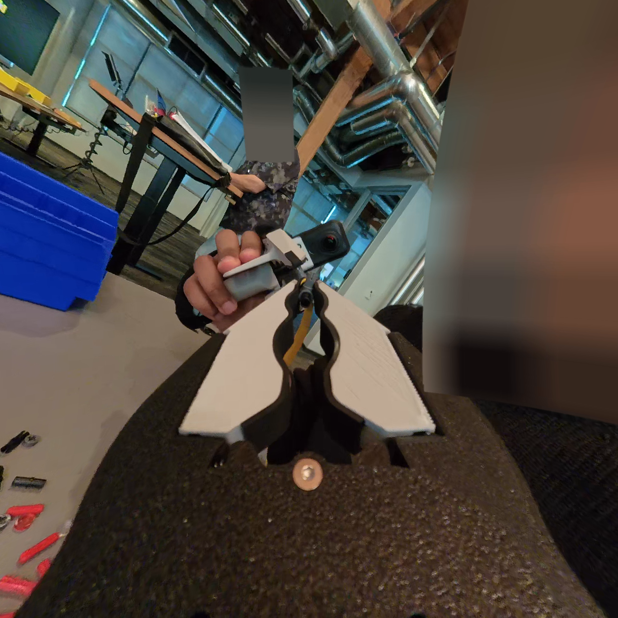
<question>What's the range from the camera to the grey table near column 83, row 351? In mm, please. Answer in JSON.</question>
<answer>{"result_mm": 286}</answer>
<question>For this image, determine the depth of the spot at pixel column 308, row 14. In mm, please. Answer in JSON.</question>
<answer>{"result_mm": 2105}</answer>
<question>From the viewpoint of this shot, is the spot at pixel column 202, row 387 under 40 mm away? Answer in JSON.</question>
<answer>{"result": false}</answer>
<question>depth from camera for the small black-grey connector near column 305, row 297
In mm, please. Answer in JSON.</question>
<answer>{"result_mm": 131}</answer>
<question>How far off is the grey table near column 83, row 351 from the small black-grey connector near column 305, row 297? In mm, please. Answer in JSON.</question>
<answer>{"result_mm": 295}</answer>
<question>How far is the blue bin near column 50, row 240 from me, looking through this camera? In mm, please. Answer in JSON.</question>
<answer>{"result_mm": 275}</answer>
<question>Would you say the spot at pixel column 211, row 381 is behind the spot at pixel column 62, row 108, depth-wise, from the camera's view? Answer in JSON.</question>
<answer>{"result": false}</answer>
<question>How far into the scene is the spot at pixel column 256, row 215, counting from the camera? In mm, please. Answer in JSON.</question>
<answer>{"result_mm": 1768}</answer>
